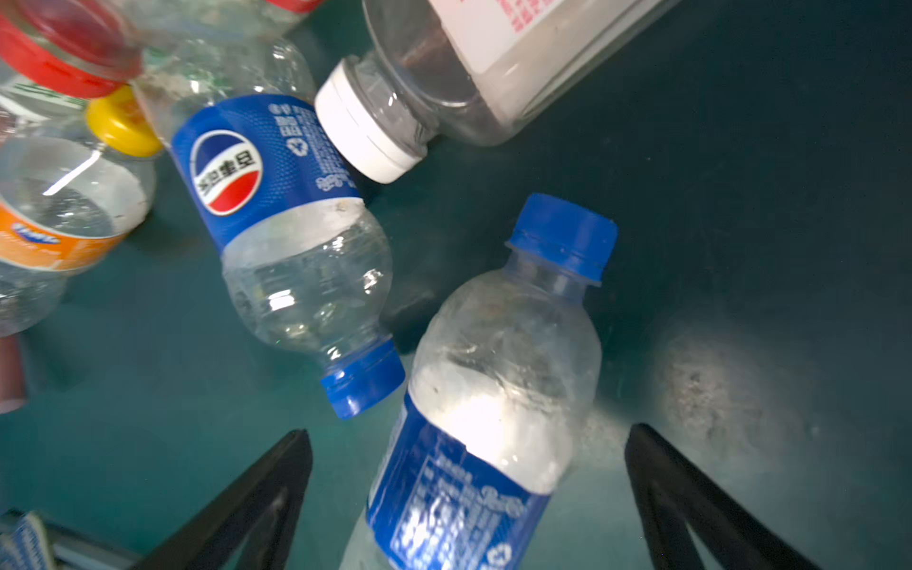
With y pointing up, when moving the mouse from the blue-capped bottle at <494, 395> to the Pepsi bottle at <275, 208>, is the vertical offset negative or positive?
positive
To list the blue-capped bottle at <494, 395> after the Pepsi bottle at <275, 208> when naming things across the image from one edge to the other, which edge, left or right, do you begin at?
left
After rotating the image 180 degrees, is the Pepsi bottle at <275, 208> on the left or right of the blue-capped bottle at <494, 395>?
right
